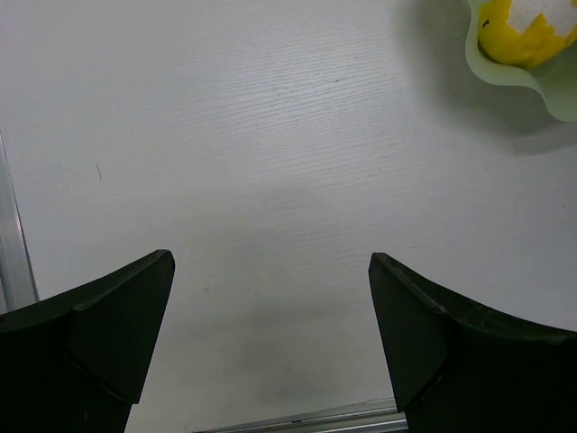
Sideways move to line up with the lumpy fruit near [523, 31], please. I need it in millimeters. Just the number. Use signs: + is right.
Answer:
+182
I need the approach-axis distance from the fingertips to the lumpy fruit near [523, 31]. I need it in millimeters. Just the number.
Answer:
190
